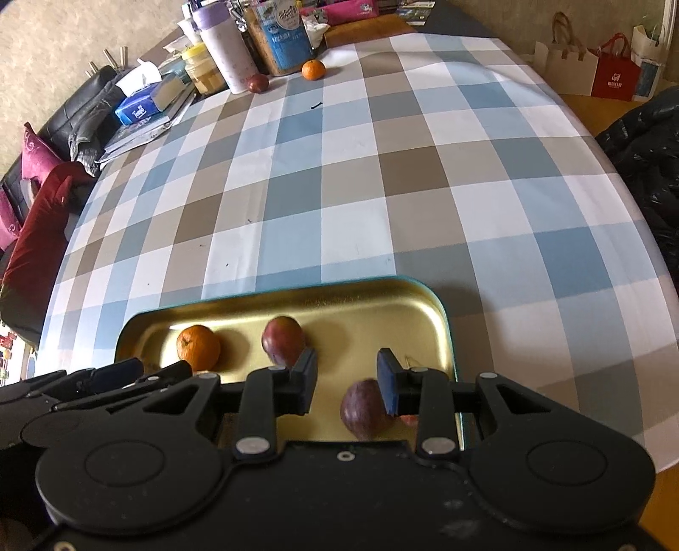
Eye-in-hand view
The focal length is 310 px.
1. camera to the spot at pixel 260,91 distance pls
Looks like 46.3 cm.
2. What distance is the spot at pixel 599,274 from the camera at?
21.0 cm.
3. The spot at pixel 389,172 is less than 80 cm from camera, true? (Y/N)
Y
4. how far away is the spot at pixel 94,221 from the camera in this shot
About 44.3 cm.
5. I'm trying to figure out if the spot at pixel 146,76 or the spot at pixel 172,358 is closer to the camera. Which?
Closer: the spot at pixel 172,358
